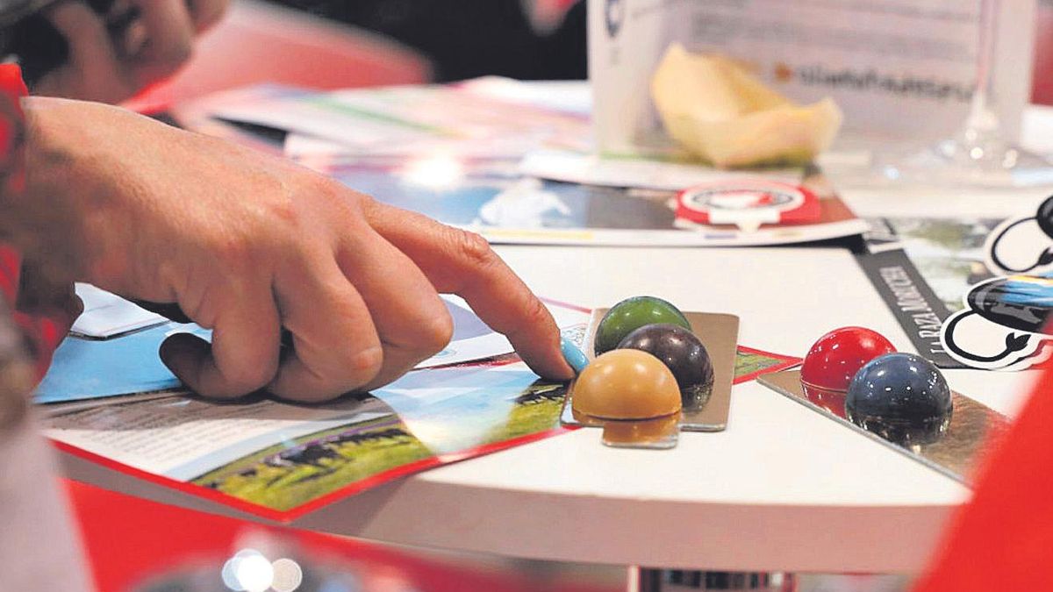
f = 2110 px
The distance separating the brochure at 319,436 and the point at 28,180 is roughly 11.6 centimeters.
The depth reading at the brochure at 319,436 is 62.9 centimeters.
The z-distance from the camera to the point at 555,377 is 68.7 centimeters.
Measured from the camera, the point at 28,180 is 63.3 centimeters away.
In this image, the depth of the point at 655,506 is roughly 59.4 centimeters.
